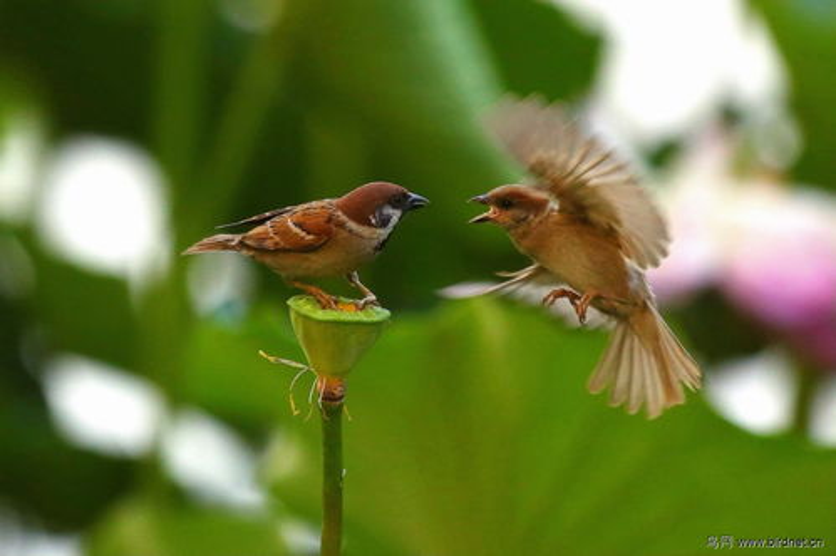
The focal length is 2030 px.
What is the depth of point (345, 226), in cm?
115.5
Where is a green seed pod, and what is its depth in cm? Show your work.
Pixel: (334, 334)
Edges: (294, 329), (379, 335)
Size in the image = sqrt((379 - 294)^2 + (335 - 329)^2) = 85 px
Actual size ≈ 4.6 cm
Depth = focal length * actual size / size in the image = 2030 * 4.6 / 85 = 109.9 cm
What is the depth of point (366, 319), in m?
1.103
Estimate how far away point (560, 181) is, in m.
1.137
